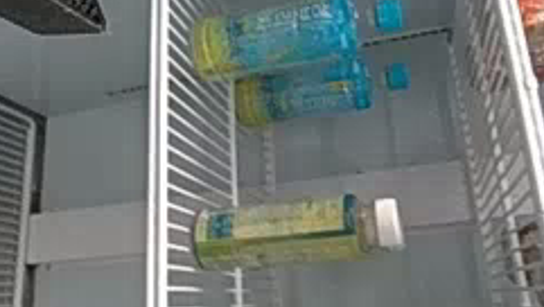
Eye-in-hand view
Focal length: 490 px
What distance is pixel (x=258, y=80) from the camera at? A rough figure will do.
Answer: 23 inches
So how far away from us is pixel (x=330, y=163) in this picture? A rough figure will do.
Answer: 29 inches
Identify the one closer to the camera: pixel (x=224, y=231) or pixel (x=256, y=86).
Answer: pixel (x=224, y=231)
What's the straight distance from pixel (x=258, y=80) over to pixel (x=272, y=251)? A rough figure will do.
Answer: 9 inches
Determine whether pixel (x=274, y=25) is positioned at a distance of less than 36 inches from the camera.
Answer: yes
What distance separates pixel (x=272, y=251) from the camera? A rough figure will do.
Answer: 17 inches
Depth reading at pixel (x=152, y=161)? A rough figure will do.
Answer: 16 inches
